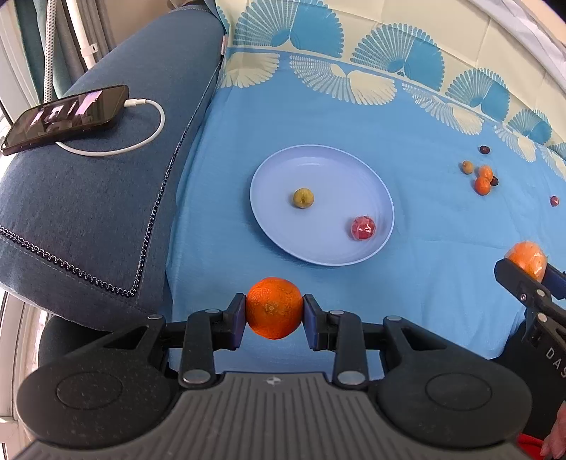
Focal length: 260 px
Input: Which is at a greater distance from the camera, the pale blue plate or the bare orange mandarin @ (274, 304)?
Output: the pale blue plate
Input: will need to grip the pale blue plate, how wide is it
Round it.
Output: approximately 20 cm
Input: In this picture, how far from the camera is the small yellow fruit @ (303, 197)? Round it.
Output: approximately 34 cm
